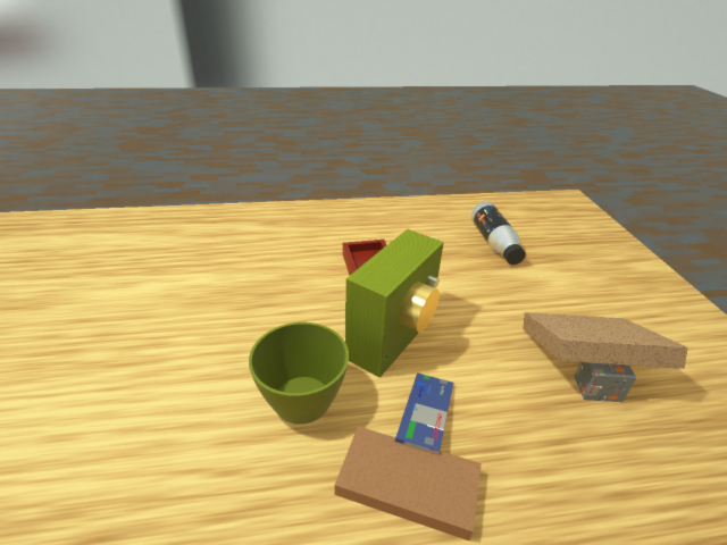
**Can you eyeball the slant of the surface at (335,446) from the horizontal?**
0°

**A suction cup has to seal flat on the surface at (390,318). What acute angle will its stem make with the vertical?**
90°

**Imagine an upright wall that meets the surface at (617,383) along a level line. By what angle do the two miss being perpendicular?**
89°

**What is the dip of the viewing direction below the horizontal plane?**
36°

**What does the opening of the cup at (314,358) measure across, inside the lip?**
9.2cm

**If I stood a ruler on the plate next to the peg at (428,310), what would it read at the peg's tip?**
2.2cm

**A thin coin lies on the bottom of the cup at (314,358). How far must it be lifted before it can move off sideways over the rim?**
6.5cm

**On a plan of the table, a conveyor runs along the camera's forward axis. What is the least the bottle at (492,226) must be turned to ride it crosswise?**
81°

